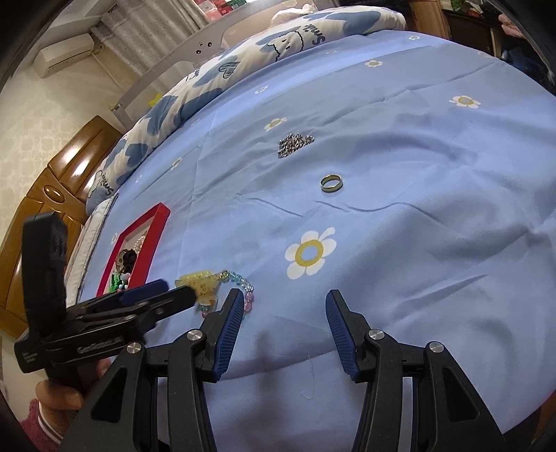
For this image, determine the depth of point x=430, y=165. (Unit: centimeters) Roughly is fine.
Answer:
Its depth is about 16 cm.
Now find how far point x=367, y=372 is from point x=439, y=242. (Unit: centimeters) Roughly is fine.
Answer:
Looks like 11 cm.
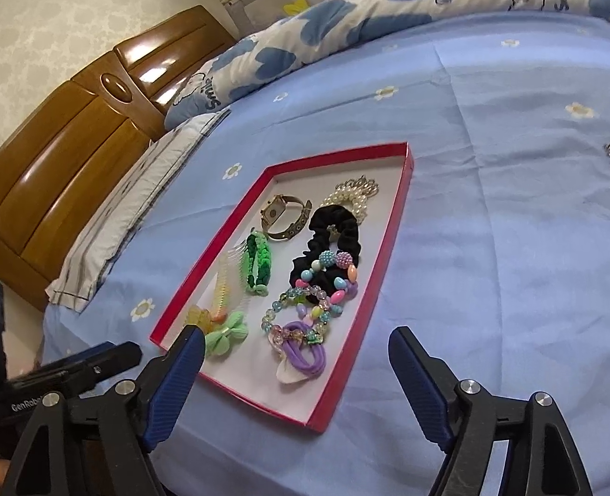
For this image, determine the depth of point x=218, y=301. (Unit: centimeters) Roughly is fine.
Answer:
Its depth is about 29 cm.
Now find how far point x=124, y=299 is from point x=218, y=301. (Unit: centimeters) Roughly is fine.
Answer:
Looks like 25 cm.
